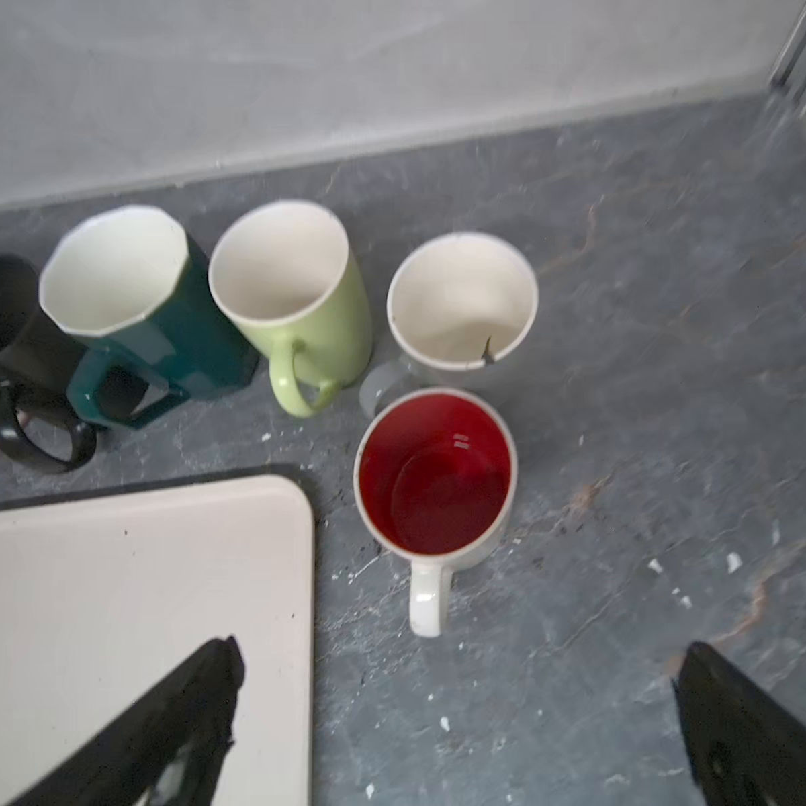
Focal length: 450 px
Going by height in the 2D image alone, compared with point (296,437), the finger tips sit lower.
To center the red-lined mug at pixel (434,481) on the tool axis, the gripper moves 1 cm to the left and 9 cm down.
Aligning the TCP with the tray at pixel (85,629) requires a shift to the left.
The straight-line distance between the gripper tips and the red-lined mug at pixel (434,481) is 21 cm.
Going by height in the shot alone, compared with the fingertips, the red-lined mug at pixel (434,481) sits higher.
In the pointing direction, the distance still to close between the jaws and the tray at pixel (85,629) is 14 cm.
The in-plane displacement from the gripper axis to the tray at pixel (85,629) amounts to 23 cm to the left and 16 cm down.
